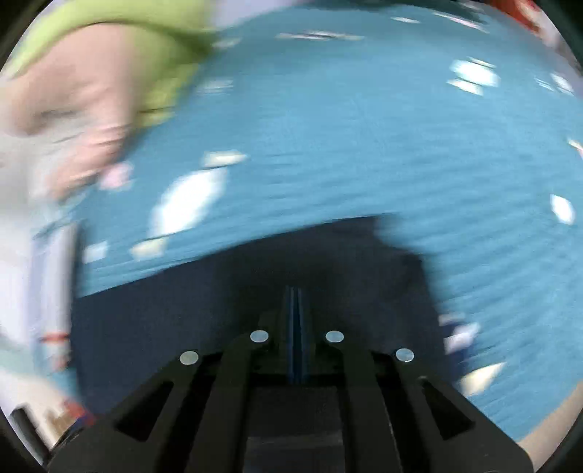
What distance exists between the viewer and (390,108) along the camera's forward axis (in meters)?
0.21

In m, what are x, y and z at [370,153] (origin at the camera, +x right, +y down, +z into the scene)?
(0.077, -0.081, 0.196)

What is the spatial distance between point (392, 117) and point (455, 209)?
0.12 m

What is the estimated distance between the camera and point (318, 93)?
0.25 m

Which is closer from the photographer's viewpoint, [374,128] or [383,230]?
[383,230]

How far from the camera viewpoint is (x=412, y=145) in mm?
187

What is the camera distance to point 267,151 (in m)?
0.24

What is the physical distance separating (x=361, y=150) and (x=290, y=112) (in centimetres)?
11.1

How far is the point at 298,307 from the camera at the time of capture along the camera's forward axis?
105 mm

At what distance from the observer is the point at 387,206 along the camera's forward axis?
0.17m

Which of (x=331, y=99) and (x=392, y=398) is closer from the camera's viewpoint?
(x=392, y=398)

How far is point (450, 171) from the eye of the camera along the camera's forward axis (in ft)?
0.54

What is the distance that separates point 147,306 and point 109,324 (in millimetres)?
100

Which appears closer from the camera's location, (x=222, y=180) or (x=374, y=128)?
(x=374, y=128)

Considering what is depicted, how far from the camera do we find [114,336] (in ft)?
0.69

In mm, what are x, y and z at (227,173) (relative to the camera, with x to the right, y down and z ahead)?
(-72, -73, 243)

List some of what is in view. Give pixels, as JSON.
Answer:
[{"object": "dark jeans", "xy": [182, 309]}]

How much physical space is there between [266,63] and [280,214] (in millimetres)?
327
